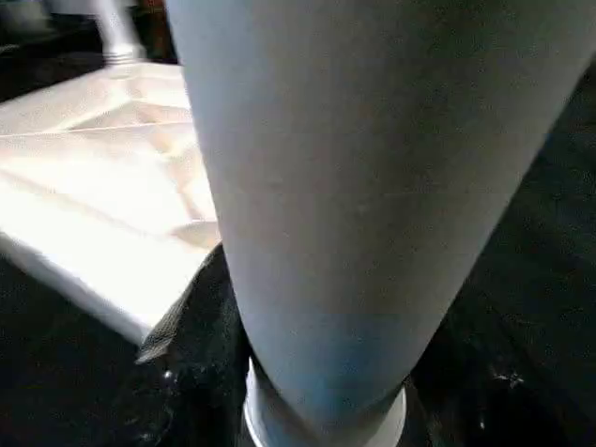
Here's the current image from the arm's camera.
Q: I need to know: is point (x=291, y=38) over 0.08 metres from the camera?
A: no
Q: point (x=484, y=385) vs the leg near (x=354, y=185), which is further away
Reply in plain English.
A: Out of point (x=484, y=385) and the leg near (x=354, y=185), the one further from the camera is point (x=484, y=385).
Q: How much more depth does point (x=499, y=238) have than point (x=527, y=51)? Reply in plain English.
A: With point (x=527, y=51) set to zero depth, point (x=499, y=238) sits at 0.236 metres.
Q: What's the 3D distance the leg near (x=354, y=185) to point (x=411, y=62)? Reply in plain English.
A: In the real scene, the leg near (x=354, y=185) and point (x=411, y=62) are separated by 0.015 metres, point to point.
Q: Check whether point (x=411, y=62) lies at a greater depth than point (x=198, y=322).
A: no
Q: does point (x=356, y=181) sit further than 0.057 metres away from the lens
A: no
